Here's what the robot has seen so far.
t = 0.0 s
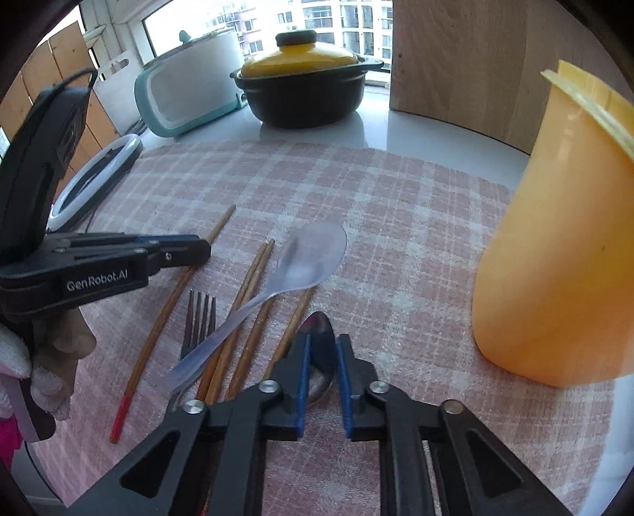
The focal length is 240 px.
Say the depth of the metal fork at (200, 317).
about 14.7 cm

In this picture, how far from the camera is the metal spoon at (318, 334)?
about 11.7 cm

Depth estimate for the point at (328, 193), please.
about 18.9 cm

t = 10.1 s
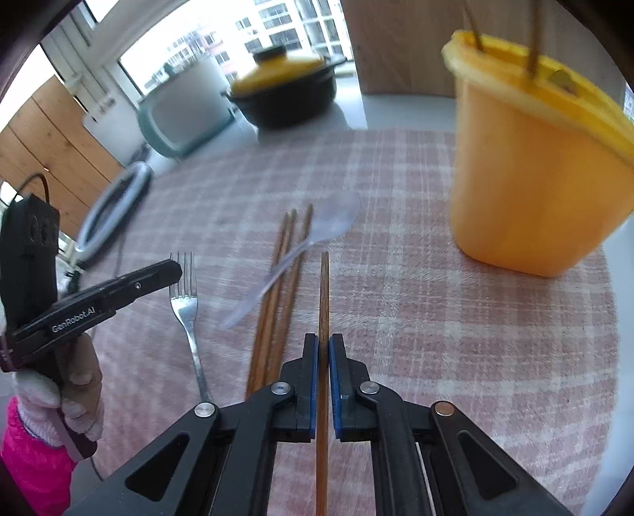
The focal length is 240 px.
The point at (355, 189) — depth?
about 21.7 cm

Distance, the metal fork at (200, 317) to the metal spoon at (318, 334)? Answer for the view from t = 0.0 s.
about 8.5 cm

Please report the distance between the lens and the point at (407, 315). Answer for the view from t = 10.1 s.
about 15.9 cm

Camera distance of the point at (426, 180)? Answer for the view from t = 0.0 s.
about 18.9 cm

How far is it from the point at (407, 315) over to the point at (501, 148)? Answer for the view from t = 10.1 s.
about 12.0 cm

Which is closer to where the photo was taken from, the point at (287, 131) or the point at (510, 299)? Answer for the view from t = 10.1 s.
the point at (510, 299)

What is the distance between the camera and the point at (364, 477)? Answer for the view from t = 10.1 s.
about 11.7 cm

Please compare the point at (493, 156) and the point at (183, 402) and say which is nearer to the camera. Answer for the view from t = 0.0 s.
the point at (183, 402)

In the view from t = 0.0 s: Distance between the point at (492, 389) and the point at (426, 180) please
about 17.3 cm

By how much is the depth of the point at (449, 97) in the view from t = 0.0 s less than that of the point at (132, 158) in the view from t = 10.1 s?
25.7 cm

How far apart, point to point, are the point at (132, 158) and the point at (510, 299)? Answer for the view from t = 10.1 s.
about 81.7 cm

